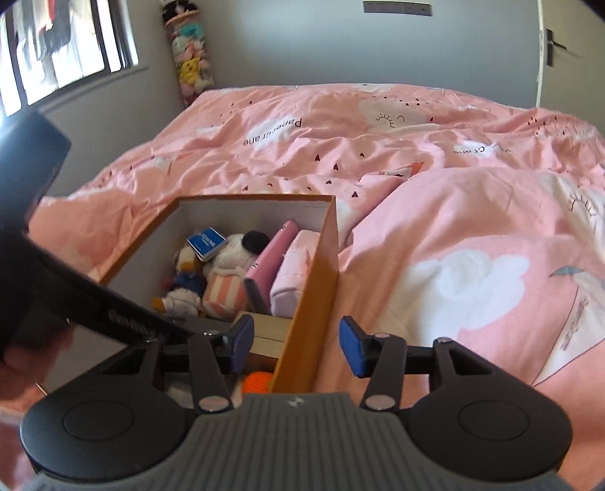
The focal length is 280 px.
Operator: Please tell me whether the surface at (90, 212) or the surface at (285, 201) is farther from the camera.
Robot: surface at (90, 212)
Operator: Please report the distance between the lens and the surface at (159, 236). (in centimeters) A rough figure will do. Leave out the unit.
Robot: 33
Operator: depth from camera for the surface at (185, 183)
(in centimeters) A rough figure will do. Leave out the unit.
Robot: 53
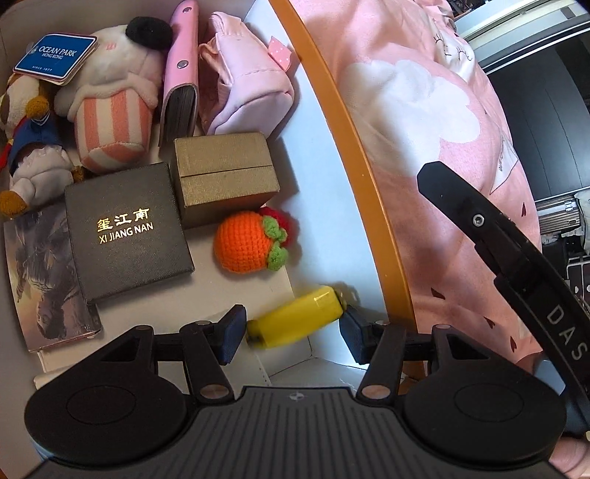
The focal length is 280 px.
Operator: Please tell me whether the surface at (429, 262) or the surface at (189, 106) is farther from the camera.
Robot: surface at (429, 262)
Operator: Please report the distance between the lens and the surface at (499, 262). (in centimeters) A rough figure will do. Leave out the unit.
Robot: 8
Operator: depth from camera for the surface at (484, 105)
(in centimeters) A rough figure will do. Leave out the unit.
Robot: 37
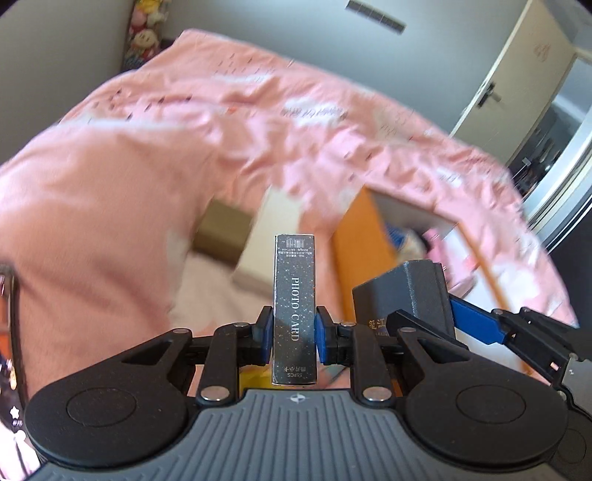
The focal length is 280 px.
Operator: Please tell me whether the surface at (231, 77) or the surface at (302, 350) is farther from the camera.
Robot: surface at (231, 77)
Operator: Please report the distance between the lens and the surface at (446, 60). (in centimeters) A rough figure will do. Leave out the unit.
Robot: 146
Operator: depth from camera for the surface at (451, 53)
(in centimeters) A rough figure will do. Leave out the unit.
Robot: 142
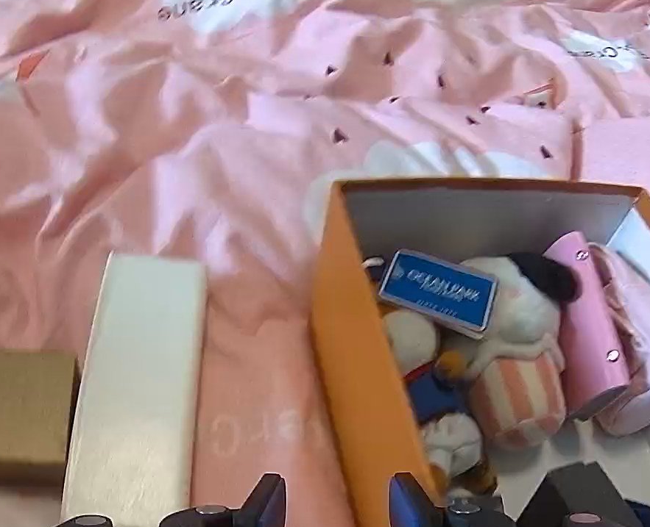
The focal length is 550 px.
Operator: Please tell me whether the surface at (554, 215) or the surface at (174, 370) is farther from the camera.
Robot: surface at (554, 215)
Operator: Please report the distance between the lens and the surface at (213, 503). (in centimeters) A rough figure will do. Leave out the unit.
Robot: 25
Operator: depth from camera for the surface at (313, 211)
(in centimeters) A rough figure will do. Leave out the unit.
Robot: 36
